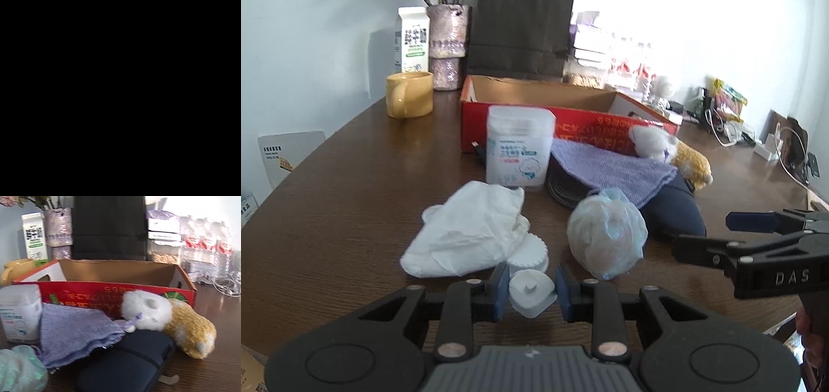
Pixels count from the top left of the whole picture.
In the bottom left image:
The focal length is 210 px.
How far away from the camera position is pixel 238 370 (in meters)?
0.24

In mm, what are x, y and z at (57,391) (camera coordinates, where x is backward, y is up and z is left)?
(-198, -105, 67)

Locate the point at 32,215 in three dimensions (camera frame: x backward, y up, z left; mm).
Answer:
(-689, 311, 307)

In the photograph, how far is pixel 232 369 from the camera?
9.68 inches

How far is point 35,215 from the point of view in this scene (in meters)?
0.69

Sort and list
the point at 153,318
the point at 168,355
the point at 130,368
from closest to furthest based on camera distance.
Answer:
the point at 130,368
the point at 168,355
the point at 153,318

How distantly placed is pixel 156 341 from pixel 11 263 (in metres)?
0.52

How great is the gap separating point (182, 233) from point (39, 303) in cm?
61.4

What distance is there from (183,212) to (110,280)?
0.42 metres

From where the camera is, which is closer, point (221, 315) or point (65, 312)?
point (65, 312)

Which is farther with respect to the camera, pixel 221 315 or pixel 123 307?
pixel 221 315

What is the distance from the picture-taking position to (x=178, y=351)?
27.9 centimetres

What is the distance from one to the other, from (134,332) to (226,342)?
0.18 metres

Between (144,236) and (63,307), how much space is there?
44.9 centimetres

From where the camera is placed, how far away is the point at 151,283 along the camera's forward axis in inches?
21.69

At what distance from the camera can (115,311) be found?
346mm

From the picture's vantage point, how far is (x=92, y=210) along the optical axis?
0.69m

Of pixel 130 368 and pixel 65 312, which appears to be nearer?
pixel 130 368

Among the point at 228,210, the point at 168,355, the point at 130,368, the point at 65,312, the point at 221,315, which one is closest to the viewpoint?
the point at 130,368

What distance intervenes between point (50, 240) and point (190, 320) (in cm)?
63.0

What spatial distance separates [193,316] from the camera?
10.21 inches

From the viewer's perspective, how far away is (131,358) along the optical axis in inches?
8.24

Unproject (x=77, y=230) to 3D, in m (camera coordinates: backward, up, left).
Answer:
(-0.717, 0.237, 0.146)
